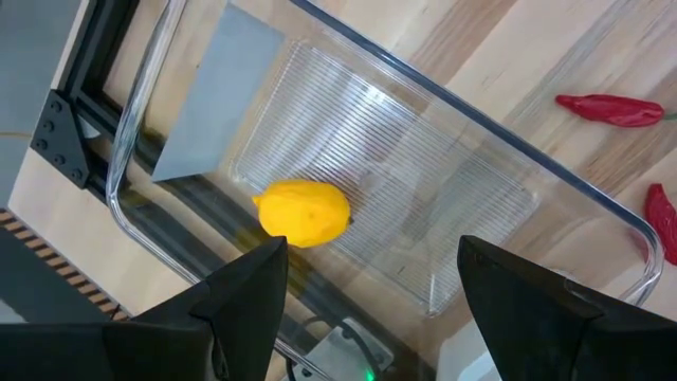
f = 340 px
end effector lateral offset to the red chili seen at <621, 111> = 15.6 cm right
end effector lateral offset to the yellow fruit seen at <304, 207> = 3.6 cm left
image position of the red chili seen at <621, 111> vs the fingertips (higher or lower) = higher
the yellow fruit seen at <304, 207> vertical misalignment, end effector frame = 3.1 cm down
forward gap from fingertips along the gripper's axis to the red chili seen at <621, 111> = 11.0 cm
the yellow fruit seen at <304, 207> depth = 22.8 cm
